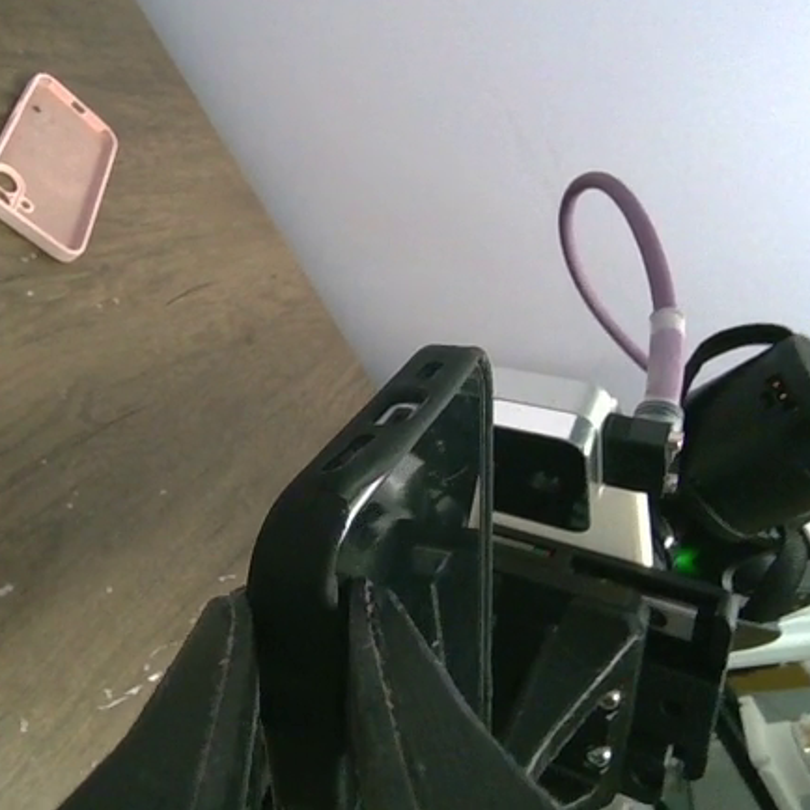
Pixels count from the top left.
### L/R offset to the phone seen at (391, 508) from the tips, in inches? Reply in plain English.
Seen from the wrist camera, the phone seen at (391, 508) is offset from the fingertips by 0.6 inches to the right.

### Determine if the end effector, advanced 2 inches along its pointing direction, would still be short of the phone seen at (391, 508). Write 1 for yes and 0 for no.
0

